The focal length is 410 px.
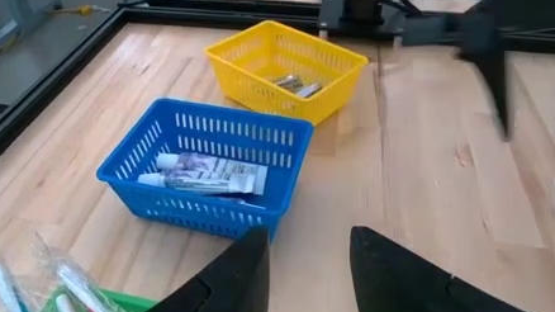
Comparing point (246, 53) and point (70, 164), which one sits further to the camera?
point (246, 53)

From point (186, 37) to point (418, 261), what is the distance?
0.59 meters

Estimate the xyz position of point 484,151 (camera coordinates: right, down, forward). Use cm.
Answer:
(21.5, -0.4, 42.5)

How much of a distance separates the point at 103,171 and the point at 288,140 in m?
0.16

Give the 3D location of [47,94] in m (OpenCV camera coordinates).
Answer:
(-0.273, -0.073, 0.487)

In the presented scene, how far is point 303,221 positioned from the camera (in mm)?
354

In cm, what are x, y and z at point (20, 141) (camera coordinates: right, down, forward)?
(-27.2, -1.5, 43.2)

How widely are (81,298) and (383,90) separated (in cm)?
40.7

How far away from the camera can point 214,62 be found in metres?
0.46

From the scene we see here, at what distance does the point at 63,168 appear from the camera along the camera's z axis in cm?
40.2

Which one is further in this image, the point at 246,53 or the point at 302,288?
the point at 246,53

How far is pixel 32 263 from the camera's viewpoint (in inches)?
12.54

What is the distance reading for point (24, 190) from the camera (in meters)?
0.38

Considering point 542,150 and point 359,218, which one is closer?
point 359,218

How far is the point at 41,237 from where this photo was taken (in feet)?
1.11

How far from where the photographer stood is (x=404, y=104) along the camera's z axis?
488mm

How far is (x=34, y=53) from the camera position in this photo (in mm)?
2348

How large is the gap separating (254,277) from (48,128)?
45.0 cm

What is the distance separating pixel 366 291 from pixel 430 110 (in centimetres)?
42.7

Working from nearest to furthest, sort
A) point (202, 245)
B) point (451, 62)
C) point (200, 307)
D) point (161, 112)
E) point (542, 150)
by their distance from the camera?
point (200, 307)
point (202, 245)
point (161, 112)
point (542, 150)
point (451, 62)

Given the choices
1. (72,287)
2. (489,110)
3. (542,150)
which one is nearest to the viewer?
(72,287)

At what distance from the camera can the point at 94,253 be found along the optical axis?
0.33 m

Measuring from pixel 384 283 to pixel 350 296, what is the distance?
23.7cm
